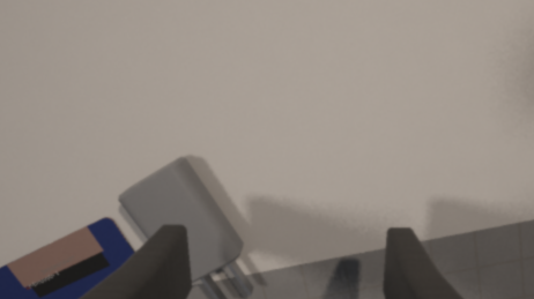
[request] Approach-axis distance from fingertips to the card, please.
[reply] Roughly 1.6 in ahead of the tips.
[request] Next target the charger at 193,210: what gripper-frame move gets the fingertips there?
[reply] 1.4 in to the left, 0.3 in up and 1.0 in forward in the hand's frame.
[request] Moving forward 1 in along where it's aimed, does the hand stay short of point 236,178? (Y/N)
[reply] Y
